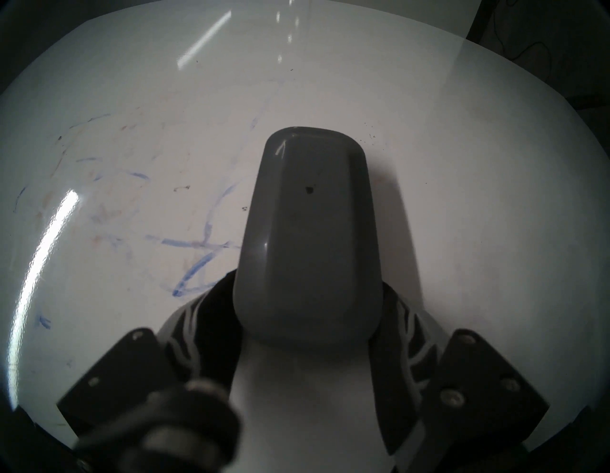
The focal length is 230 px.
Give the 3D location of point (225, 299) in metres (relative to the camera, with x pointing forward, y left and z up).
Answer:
(0.092, 0.032, -0.026)

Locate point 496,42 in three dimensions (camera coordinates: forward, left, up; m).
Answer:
(1.093, -1.263, 1.256)

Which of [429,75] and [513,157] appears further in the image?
[429,75]

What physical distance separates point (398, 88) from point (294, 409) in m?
0.290

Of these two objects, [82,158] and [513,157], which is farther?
[513,157]

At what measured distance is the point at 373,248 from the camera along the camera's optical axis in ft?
0.340

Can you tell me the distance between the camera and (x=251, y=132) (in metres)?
0.168

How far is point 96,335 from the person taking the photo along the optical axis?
8.9 centimetres

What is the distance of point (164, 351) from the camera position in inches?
2.48

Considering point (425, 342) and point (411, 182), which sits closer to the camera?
point (425, 342)

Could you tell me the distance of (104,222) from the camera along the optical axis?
0.118 m

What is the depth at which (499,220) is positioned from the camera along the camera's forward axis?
0.150 m

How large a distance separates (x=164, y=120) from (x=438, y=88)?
0.296 meters

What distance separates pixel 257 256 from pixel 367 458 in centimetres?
9.4

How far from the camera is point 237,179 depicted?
0.471ft

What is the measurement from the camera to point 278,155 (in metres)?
0.120

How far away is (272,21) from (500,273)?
1.447ft

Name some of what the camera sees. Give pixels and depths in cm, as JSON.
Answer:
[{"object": "eraser", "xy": [307, 238], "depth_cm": 9.6}]
